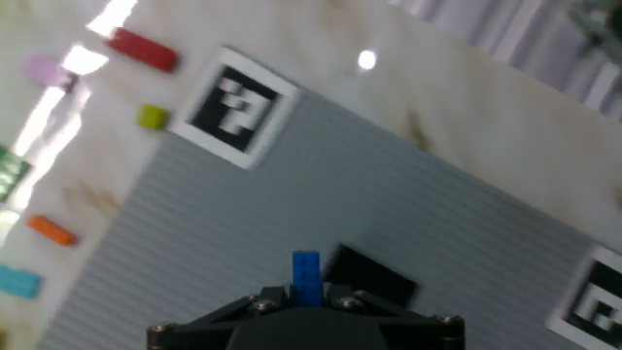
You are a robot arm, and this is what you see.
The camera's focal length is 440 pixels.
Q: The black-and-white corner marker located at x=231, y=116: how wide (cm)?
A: approx. 6.5 cm
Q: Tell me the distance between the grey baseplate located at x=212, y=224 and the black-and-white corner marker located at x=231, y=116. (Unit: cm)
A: approx. 7.7 cm
